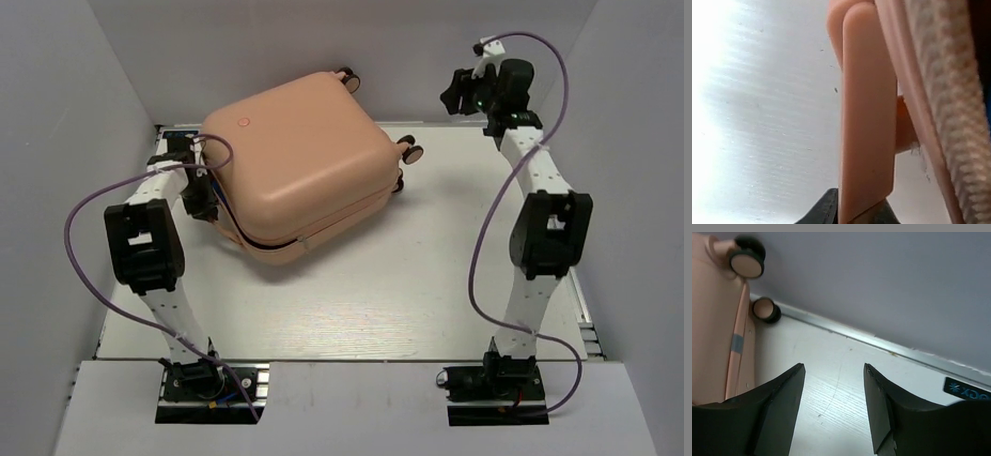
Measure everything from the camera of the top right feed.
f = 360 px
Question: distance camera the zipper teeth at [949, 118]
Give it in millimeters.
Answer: 79 mm

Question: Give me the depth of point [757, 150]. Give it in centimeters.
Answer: 17.7 cm

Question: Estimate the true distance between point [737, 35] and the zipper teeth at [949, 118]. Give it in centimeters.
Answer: 10.3 cm

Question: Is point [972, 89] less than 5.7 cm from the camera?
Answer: No

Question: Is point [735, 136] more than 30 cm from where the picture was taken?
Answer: No

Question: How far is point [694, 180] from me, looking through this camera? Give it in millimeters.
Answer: 184 mm

